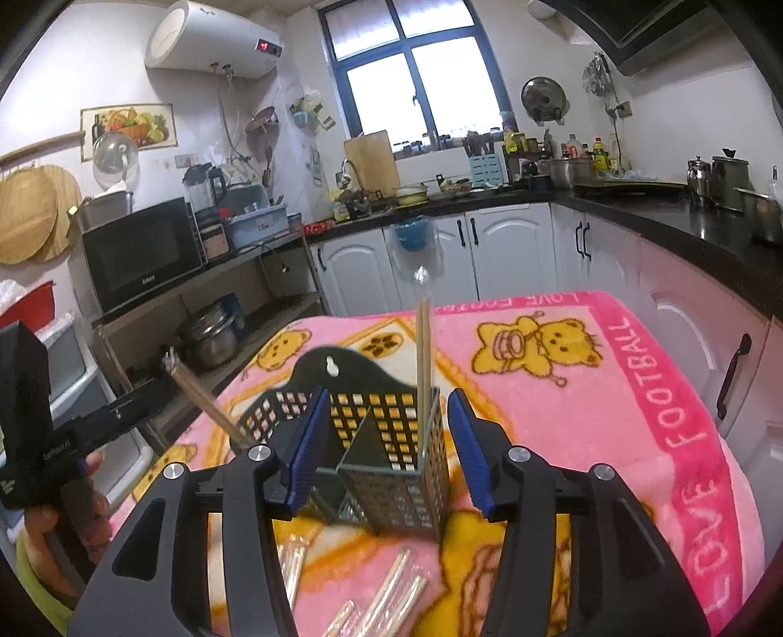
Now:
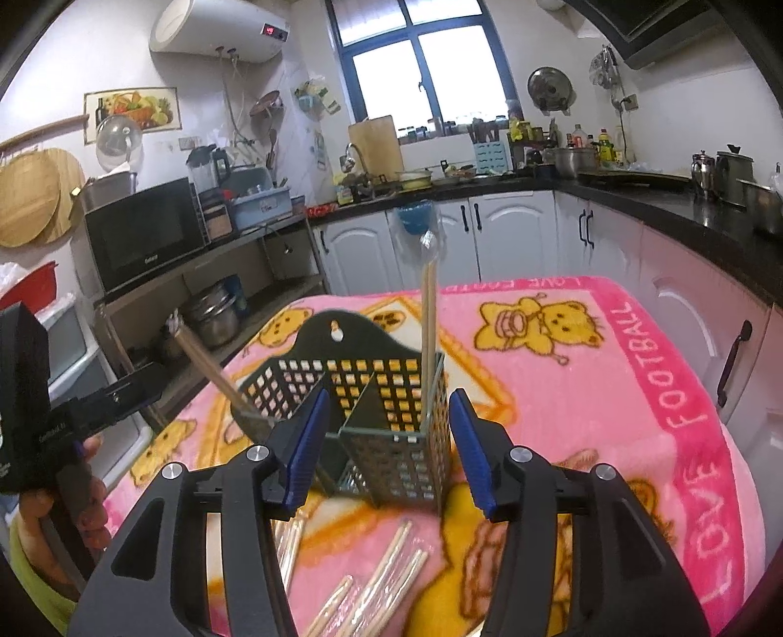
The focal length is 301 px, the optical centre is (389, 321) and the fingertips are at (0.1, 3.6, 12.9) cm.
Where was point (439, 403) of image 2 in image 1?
[435, 438]
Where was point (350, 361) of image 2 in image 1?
[346, 395]
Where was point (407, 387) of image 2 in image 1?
[403, 420]
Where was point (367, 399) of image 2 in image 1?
[365, 431]
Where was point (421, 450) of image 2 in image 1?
[418, 485]
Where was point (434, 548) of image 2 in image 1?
[433, 574]
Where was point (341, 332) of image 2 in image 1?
[336, 368]
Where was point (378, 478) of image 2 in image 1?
[376, 509]
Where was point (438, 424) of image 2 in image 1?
[434, 459]
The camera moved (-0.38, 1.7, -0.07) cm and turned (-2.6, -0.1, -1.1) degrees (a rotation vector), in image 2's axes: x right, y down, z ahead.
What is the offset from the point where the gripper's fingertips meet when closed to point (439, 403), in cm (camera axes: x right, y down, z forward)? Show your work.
Same point in image 1: (435, 438)
Lens distortion: too large to triangulate
Depth ≈ 20.8 cm
Right of the camera ≈ 3.6 cm
Down from the camera ≈ 5.8 cm
Offset = (right, down, depth) - fingertips = (3.6, 5.8, 20.8) - (0.1, 3.6, 12.9) = (3.5, 2.2, 7.9) cm
If I closed now, would that point be between the fingertips? no
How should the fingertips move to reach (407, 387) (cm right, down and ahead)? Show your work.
Same point in image 1: (403, 420)
Lens distortion: too large to triangulate
Depth ≈ 24.8 cm
Right of the camera = (x - centre x) × depth / focal length = (407 - 389) × 24.8 / 301 = 1.5 cm
Down from the camera = (y - centre y) × depth / focal length = (387 - 321) × 24.8 / 301 = 5.4 cm
Offset = (right, down, depth) - fingertips = (1.5, 5.4, 24.8) - (0.1, 3.6, 12.9) = (1.4, 1.8, 11.9) cm
If I closed now, would that point be between the fingertips? no
